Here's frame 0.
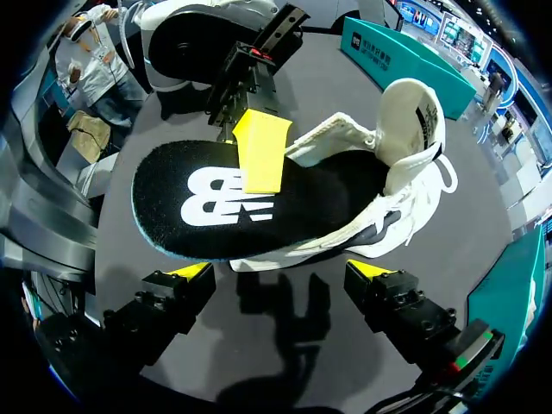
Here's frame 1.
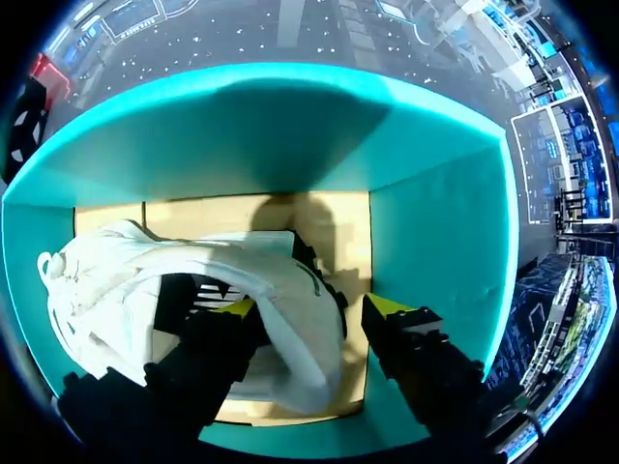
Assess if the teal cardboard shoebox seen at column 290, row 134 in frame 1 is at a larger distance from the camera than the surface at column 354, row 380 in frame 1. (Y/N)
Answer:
N
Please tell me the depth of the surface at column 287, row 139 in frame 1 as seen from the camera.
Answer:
The distance between the lens and the surface at column 287, row 139 in frame 1 is 0.066 m.
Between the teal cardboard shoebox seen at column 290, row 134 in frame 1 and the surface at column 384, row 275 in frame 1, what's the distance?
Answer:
The surface at column 384, row 275 in frame 1 lies at a distance from the teal cardboard shoebox seen at column 290, row 134 in frame 1 of about 0.139 m.
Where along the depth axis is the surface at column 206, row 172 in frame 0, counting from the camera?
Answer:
The range from the camera to the surface at column 206, row 172 in frame 0 is 0.077 m.
